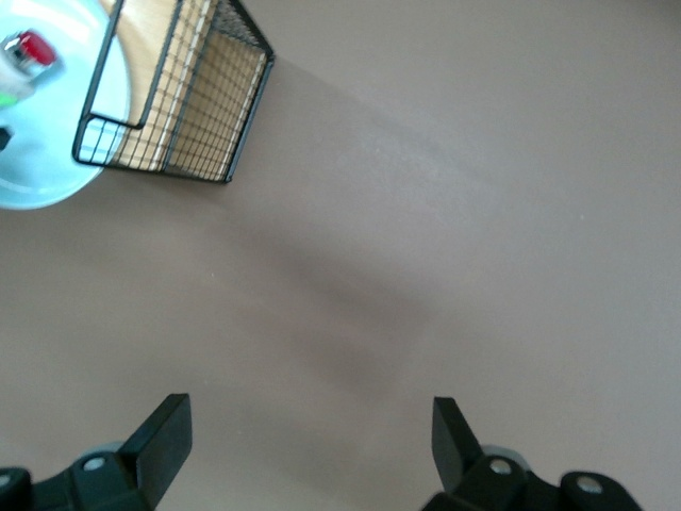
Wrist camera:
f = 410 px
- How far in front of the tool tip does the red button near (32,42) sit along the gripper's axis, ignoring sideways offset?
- 0.178 metres
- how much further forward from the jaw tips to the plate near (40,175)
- 0.183 metres
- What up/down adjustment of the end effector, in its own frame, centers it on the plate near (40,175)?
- up: 0.106 metres
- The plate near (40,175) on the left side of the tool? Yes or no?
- yes
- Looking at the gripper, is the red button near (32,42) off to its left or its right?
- left
